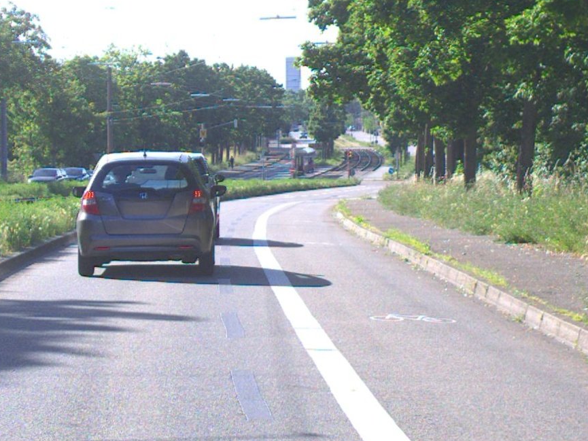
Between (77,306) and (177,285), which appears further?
(177,285)

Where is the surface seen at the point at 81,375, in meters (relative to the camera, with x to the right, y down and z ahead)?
(-1.41, 1.02, 15.47)

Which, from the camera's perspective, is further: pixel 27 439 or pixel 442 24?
pixel 442 24

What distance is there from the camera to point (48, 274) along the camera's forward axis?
27991 millimetres

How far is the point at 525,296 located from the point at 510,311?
0.67m

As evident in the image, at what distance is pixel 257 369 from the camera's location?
16.1 m

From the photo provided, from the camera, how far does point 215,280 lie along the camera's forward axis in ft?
86.9

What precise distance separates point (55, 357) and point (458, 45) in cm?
3186

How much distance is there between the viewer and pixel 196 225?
90.0 ft

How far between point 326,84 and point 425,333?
5201 cm

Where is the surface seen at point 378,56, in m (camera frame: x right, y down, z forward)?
(2.55, -4.89, 70.10)

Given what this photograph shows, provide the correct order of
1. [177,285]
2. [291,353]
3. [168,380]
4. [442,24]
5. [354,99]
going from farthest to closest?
[354,99], [442,24], [177,285], [291,353], [168,380]

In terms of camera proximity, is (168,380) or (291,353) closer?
(168,380)

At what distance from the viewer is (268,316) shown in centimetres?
2092

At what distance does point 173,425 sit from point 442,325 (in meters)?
8.35

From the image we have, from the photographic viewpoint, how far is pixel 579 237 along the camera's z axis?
108 ft

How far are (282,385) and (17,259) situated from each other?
554 inches

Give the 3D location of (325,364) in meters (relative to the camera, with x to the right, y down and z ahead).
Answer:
(0.22, 1.01, 16.42)

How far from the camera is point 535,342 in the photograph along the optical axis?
754 inches

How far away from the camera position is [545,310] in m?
21.9

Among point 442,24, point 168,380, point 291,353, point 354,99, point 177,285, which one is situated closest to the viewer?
point 168,380

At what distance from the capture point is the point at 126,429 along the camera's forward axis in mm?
12489

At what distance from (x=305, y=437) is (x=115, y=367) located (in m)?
3.98
